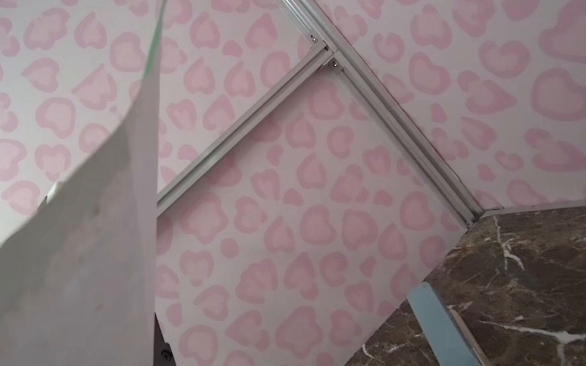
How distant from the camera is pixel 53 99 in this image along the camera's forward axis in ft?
1.997

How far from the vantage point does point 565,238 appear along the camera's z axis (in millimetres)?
551

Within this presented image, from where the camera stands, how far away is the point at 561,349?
0.414 m

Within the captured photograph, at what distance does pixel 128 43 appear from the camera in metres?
0.666

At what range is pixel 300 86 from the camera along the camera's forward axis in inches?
29.53

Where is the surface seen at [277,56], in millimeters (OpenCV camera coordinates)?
(-38, -225, 749)

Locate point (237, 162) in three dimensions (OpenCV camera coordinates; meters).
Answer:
(-0.109, -0.036, 0.695)

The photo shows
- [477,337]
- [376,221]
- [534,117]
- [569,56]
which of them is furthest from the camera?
[376,221]

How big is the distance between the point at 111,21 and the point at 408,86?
0.545m

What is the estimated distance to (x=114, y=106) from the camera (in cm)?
64.0

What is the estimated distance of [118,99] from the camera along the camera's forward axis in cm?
64.5

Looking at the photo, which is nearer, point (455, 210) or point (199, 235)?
point (199, 235)

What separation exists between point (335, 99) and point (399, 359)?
1.463ft

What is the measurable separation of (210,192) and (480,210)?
19.66 inches

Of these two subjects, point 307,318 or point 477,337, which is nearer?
point 477,337

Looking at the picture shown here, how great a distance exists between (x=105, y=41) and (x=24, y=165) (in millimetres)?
260

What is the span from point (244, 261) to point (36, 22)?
1.850ft

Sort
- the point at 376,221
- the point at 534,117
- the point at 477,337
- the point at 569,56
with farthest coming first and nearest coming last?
the point at 376,221 > the point at 534,117 > the point at 569,56 > the point at 477,337

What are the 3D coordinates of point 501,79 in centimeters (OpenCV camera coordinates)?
(27.0, -12.8, 60.1)

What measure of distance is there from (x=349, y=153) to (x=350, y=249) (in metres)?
0.172

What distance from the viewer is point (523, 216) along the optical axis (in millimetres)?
652

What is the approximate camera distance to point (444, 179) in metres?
0.777
